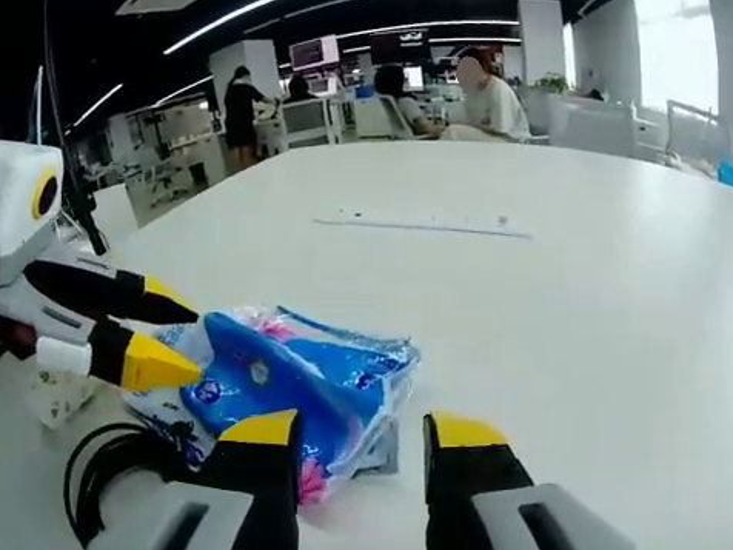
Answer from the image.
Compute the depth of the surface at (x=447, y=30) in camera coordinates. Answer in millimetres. 4313 mm.
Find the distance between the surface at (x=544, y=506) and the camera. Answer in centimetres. 5.2 cm.
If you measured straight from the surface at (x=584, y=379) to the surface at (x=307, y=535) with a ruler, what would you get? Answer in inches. 7.7 in.
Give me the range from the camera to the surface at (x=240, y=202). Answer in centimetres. 60.3 cm.
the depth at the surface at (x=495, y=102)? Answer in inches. 65.6 in.
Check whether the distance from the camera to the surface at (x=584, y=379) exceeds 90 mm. Yep.
